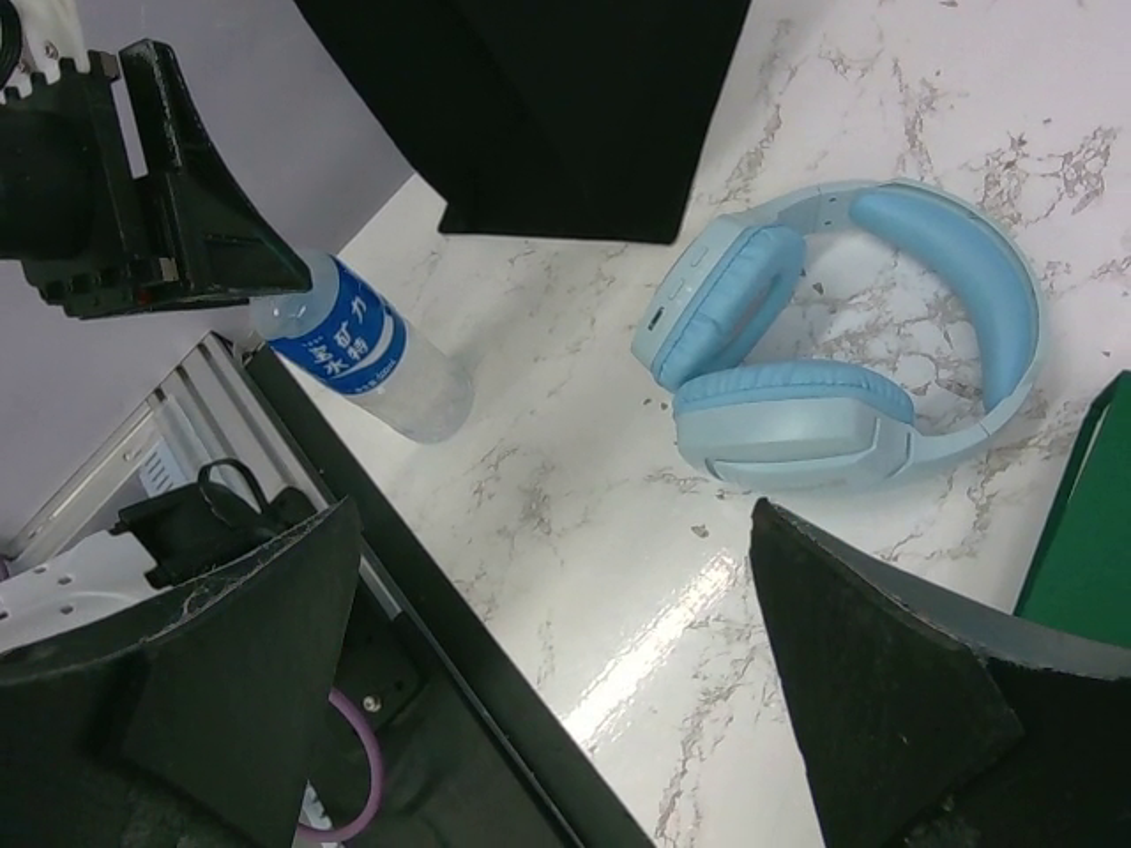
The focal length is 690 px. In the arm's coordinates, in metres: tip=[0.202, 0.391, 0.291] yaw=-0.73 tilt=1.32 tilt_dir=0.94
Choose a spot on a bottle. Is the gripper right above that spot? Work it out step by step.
Bottle: at (340, 331)
Where the gripper would land: (744, 656)
Offset right in the image ≈ -0.179 m
Offset up in the image ≈ 0.166 m
Image right, in the arm's axes = (cos(yaw), sin(yaw)) = (cos(-0.73), sin(-0.73)) = (0.745, -0.667)
Image up, in the arm's axes = (-sin(yaw), cos(yaw)) = (0.667, 0.745)
Move = offset right * image right + offset up * image up = -0.179 * (0.745, -0.667) + 0.166 * (0.667, 0.745) = (-0.023, 0.243) m
Goal = tip + move = (0.202, 0.391) + (-0.023, 0.243) = (0.179, 0.634) m
Distance to move = sqrt((-0.023)^2 + 0.243^2) = 0.244 m
Lined up (within 0.02 m)? 0.244 >= 0.02, so no
